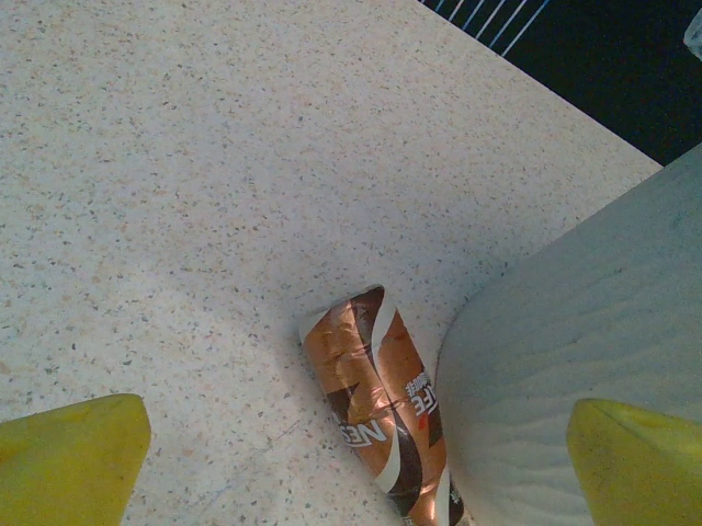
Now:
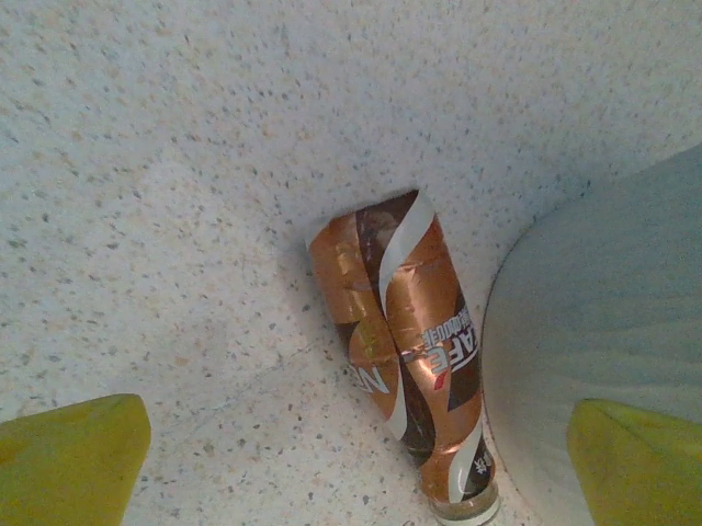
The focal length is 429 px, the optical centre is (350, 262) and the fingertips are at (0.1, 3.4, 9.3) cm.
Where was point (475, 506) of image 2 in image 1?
out of view
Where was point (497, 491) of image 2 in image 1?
[468, 524]
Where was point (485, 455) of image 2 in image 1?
[456, 490]
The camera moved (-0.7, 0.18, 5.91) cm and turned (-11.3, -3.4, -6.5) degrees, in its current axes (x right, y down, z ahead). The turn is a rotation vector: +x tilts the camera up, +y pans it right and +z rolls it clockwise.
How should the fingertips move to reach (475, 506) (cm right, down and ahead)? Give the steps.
Same point in image 1: out of view, so can't triangulate
Estimated depth: about 18.9 cm
Right of the camera: about 5.6 cm
Down from the camera: about 10.9 cm
Offset = (right, down, depth) - fingertips = (5.6, 10.9, 18.9) - (0.1, 3.4, 9.3) = (5.5, 7.5, 9.6) cm
Between the fingers? no
